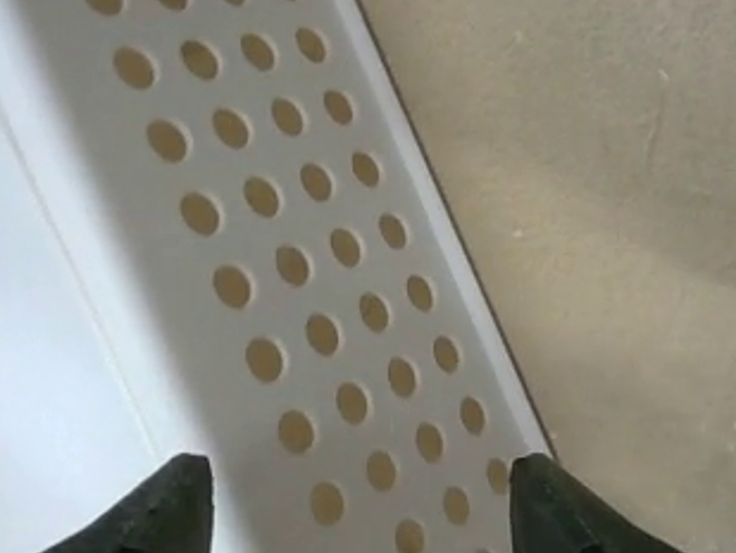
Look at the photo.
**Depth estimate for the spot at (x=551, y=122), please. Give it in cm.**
It's roughly 19.4 centimeters from the lens.

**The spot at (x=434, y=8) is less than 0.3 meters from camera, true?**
Yes.

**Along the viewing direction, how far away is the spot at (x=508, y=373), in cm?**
The camera is 21.4 centimeters from the spot at (x=508, y=373).

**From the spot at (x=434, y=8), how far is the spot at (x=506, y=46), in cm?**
1.9 centimeters or so.

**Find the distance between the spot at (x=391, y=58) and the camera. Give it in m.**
0.215 meters.

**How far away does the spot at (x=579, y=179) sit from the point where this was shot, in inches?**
About 7.6 inches from the camera.

